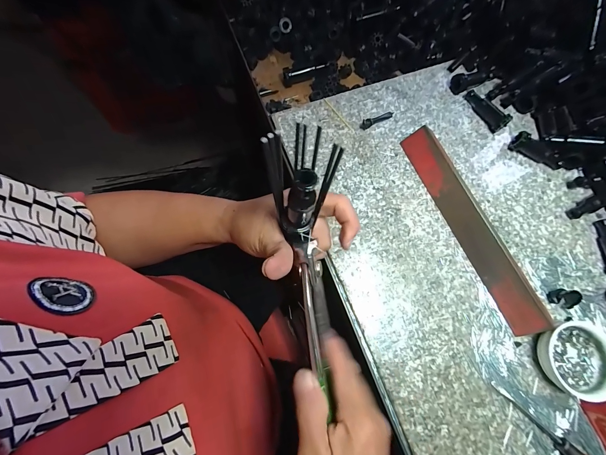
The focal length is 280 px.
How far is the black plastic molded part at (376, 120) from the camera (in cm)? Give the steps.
Opposite edges: (359, 127), (392, 112)
Actual span ~ 4.7 cm
Span in the image = sqrt((392 - 359)**2 + (127 - 112)**2) = 36 px
Distance from the camera = focal length * actual span / span in the image = 280 * 4.7 / 36 = 36.6 cm
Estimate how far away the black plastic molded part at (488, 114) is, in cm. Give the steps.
Opposite edges: (472, 89), (503, 127)
Actual span ~ 6.6 cm
Span in the image = sqrt((503 - 472)**2 + (127 - 89)**2) = 49 px
Distance from the camera = focal length * actual span / span in the image = 280 * 6.6 / 49 = 37.7 cm
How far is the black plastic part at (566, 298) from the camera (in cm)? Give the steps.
Opposite edges: (546, 294), (582, 299)
Actual span ~ 4.0 cm
Span in the image = sqrt((582 - 546)**2 + (299 - 294)**2) = 36 px
Distance from the camera = focal length * actual span / span in the image = 280 * 4.0 / 36 = 31.1 cm
